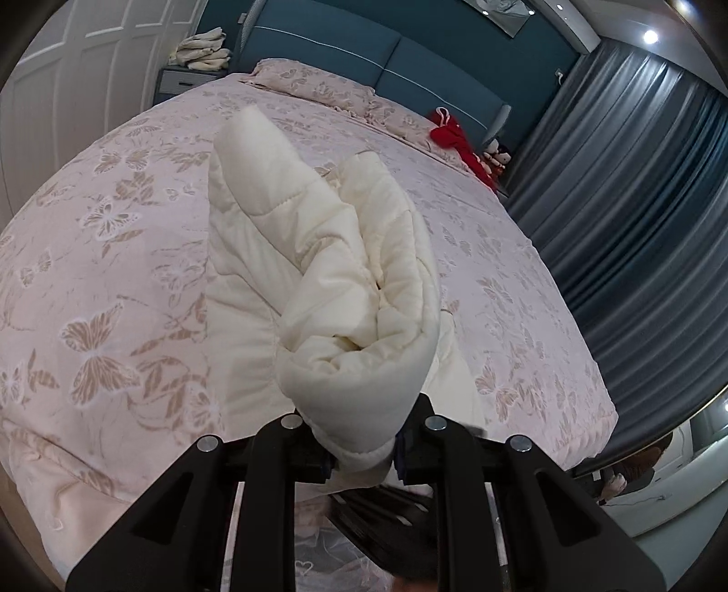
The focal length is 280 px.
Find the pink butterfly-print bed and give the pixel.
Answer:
(113, 283)

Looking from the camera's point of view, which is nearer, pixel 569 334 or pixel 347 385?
pixel 347 385

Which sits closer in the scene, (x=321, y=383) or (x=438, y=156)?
(x=321, y=383)

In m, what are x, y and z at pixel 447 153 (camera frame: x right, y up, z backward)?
(0.499, 0.848, -1.458)

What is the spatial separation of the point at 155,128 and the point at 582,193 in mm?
2193

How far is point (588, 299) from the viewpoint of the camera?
1230 millimetres

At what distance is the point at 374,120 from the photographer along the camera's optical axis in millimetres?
1272

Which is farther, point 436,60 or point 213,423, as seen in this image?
point 436,60

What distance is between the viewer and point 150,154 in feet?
1.398

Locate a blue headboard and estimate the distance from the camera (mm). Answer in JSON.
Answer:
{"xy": [409, 59], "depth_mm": 1316}

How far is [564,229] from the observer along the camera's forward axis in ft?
4.843

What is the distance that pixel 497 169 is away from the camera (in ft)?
6.657

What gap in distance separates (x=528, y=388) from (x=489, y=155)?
2.075m

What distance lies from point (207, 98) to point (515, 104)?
2.190m

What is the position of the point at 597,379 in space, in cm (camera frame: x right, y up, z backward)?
(86.8, -30.7, -73.5)

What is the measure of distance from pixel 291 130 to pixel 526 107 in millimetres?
2088

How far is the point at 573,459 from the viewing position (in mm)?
458

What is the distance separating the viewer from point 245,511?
0.043 metres

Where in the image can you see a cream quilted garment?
[318,254]

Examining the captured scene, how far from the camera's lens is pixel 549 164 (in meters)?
1.623
